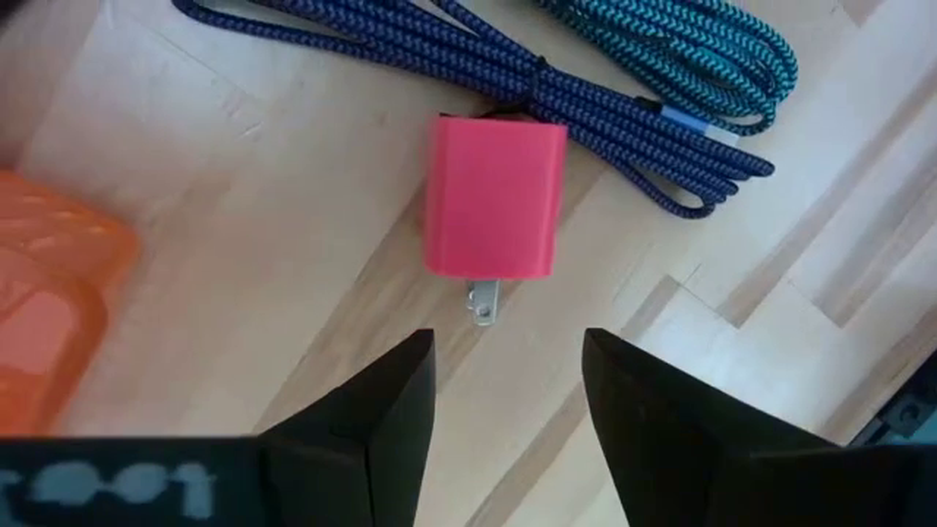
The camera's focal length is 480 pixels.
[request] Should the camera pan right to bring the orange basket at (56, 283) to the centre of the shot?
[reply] no
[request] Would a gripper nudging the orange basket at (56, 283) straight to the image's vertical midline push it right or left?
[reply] right
